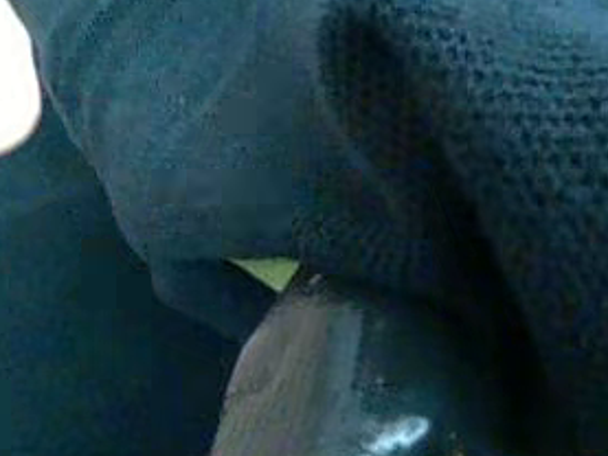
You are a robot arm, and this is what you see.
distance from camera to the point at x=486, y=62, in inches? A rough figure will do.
Roughly 2 inches from the viewpoint.
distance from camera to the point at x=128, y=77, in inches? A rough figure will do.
Roughly 4 inches from the viewpoint.
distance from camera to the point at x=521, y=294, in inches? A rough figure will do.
Roughly 2 inches from the viewpoint.
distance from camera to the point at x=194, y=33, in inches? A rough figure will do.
Roughly 4 inches from the viewpoint.
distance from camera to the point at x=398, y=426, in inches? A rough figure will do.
Roughly 2 inches from the viewpoint.
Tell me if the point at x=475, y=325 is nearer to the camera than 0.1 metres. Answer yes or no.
Yes.
